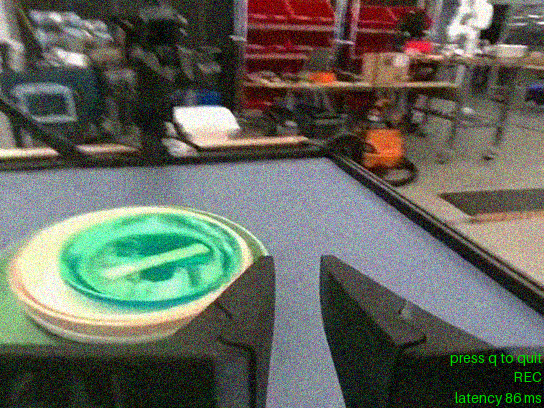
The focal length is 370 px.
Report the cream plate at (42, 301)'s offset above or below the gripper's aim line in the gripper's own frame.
8.3 cm down.

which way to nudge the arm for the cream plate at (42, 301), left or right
Left.

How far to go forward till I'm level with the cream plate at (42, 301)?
About 10.3 cm.

